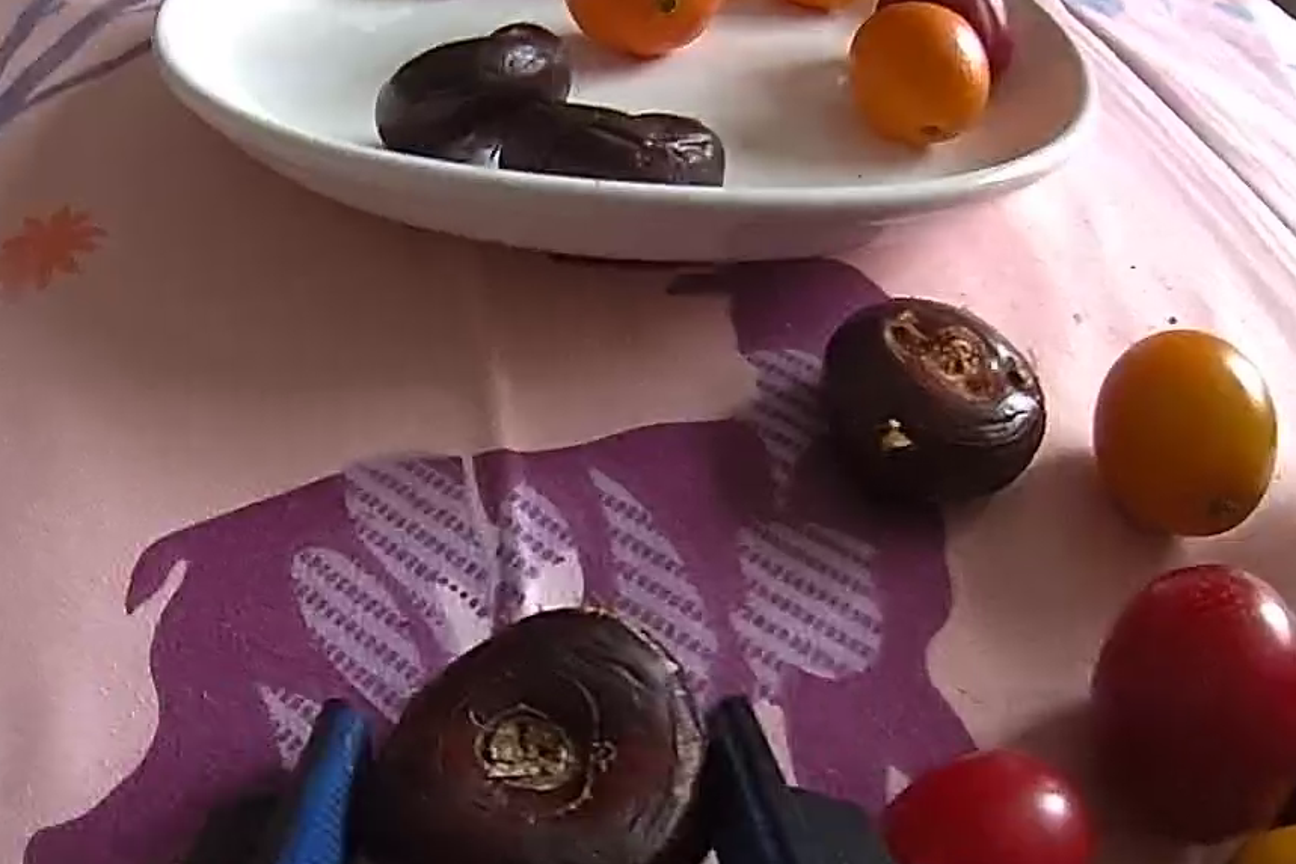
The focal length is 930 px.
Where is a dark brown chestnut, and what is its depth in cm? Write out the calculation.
Location: (540, 774)
Opposite edges: (409, 703), (702, 823)
Apparent size = sqrt((702 - 409)^2 + (823 - 703)^2) = 317 px
Real size ≈ 3.8 cm
Distance = focal length * real size / apparent size = 930 * 3.8 / 317 = 11.1 cm
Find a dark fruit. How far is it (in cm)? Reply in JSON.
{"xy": [1210, 679], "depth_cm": 9.8}
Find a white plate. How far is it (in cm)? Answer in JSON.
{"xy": [281, 39], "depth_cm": 23.7}
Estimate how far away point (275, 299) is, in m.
0.185
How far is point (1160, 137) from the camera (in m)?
0.238
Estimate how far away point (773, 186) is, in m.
0.197
